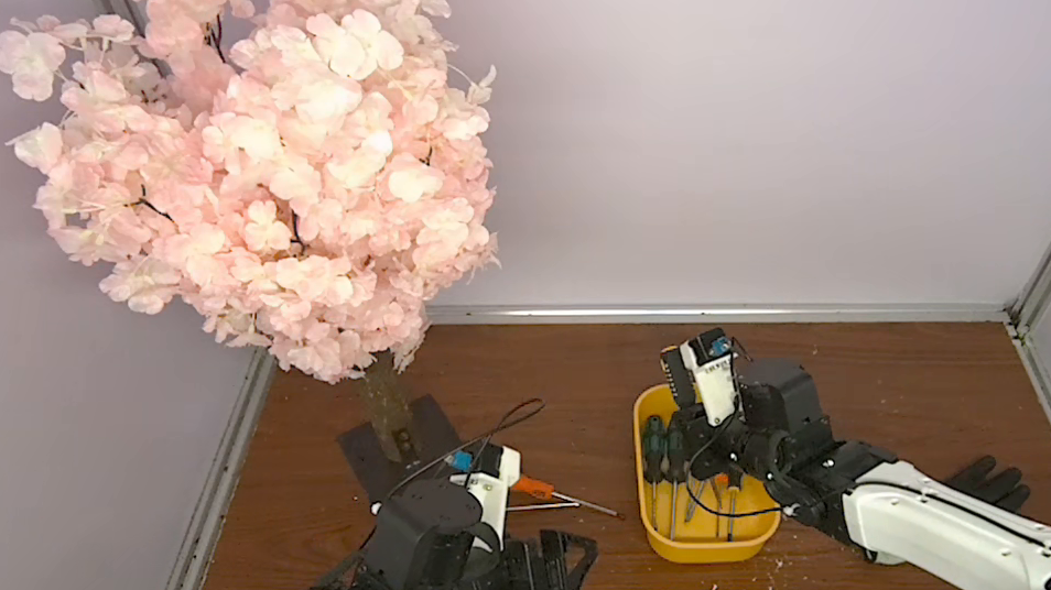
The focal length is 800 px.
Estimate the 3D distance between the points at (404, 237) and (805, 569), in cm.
60.6
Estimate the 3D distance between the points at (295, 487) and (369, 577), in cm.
56.3
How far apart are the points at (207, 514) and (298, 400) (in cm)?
19.4
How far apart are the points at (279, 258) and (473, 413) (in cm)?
53.2
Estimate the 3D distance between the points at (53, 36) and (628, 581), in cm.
74.6
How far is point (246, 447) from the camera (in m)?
1.11
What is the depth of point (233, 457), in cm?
111.5
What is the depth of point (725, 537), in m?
0.98
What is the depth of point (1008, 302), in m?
1.27
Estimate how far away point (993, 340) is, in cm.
122.2
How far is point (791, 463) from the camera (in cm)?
69.0
